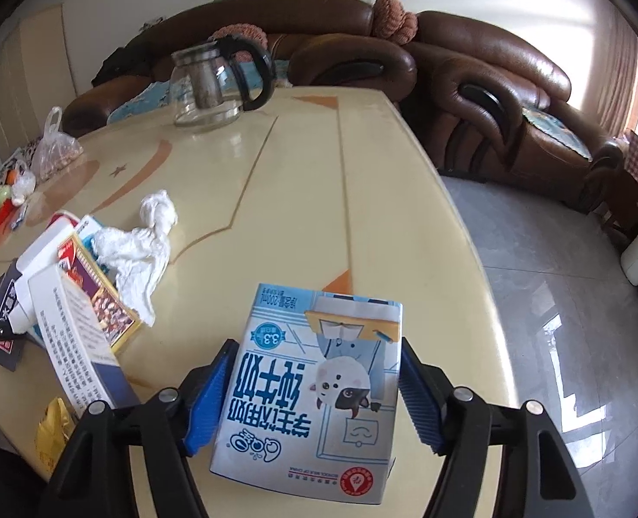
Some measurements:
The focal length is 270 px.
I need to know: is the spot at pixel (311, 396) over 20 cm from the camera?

No

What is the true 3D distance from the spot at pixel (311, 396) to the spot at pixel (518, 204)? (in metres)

Approximately 1.463 m

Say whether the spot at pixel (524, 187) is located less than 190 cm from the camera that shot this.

Yes

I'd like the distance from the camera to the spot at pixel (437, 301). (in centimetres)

Approximately 17.5 cm

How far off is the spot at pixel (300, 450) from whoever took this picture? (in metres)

Approximately 0.073 m

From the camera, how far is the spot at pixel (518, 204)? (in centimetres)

Approximately 106.9 cm

